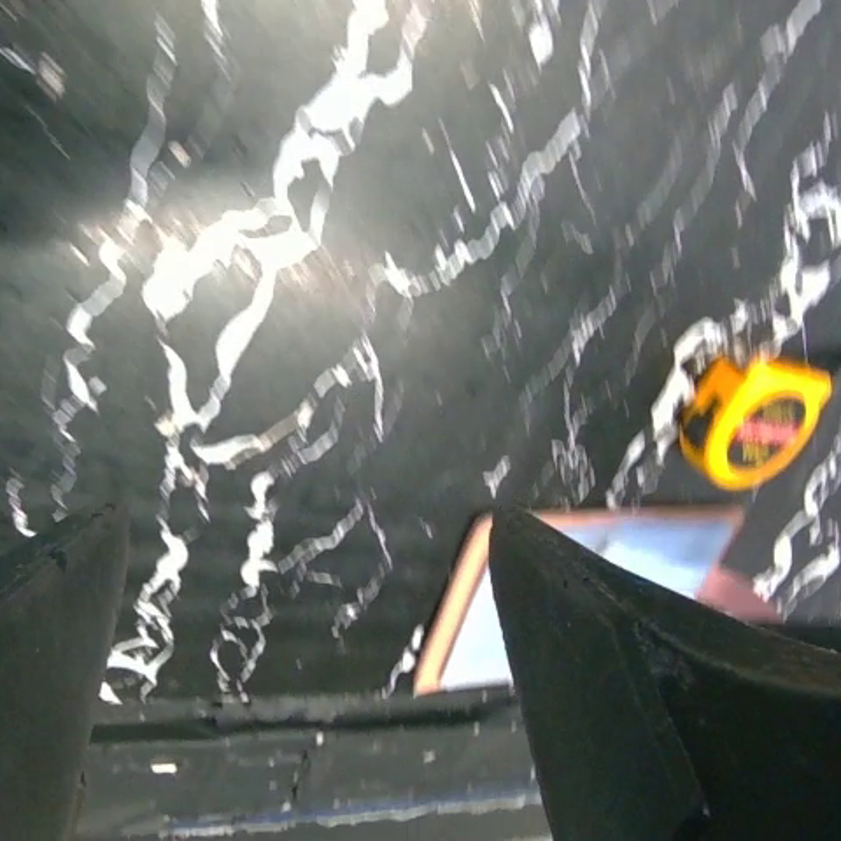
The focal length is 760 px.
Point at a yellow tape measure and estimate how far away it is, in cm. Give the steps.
Position in the image: (749, 419)
Edges: (714, 480), (781, 361)
Size in the image = √((781 - 714)² + (480 - 361)²) = 137 px
True size ≈ 5.6 cm
Distance from the camera = focal length · true size / size in the image = 760 · 5.6 / 137 = 31.1 cm
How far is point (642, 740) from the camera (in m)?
0.082
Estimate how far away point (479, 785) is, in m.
0.455
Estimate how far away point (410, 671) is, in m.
0.368
